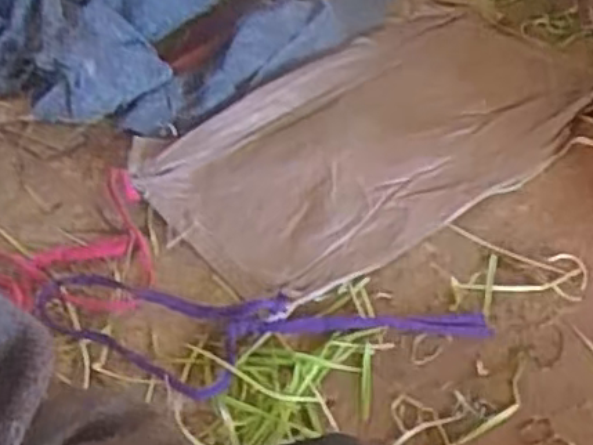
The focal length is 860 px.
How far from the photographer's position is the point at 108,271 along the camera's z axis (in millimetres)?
1068

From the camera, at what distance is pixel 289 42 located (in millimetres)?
1299

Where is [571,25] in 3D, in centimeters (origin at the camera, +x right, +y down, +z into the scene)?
(47.2, -33.9, 144.5)

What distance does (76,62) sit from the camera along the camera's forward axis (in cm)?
120.7

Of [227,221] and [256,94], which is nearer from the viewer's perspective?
[227,221]

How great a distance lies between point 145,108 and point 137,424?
2.943 feet

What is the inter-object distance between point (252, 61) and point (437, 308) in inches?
19.35

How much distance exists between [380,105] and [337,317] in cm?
40.8

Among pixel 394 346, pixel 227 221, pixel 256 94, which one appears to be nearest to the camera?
pixel 394 346

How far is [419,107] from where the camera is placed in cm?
128.5

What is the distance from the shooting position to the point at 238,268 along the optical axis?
106.3cm

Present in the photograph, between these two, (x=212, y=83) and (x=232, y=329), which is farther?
(x=212, y=83)

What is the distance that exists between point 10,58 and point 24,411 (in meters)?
1.016

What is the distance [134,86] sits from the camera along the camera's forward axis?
1229 millimetres

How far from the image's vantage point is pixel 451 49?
55.65 inches

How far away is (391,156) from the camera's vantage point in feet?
3.917

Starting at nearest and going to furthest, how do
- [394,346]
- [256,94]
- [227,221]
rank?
1. [394,346]
2. [227,221]
3. [256,94]

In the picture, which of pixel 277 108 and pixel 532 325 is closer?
pixel 532 325

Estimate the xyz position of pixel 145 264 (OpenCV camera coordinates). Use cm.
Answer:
(-18.7, 5.3, 107.9)

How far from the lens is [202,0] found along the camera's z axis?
134.9 cm

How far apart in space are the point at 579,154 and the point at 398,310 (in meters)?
0.390

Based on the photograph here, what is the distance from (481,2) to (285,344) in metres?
0.845

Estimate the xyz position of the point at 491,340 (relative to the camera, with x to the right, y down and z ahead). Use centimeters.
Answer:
(22.7, 13.8, 98.8)
